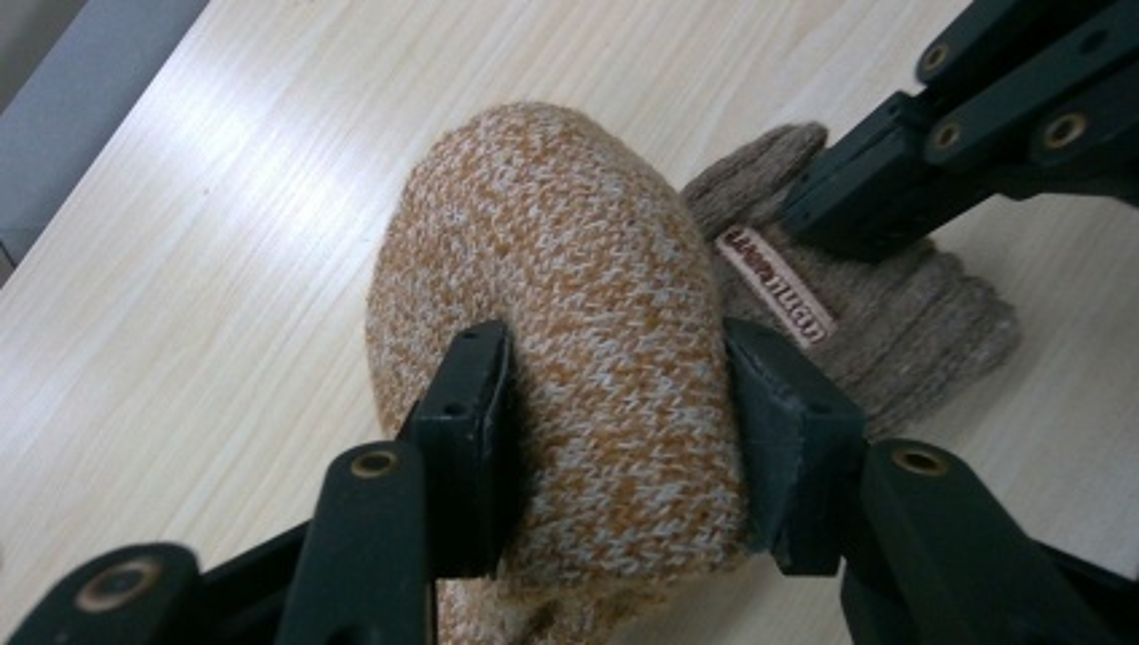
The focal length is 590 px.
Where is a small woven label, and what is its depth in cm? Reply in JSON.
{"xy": [772, 278], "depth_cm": 15.8}
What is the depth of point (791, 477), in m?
0.074
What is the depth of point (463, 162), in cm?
13.1
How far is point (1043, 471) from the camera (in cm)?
14.8
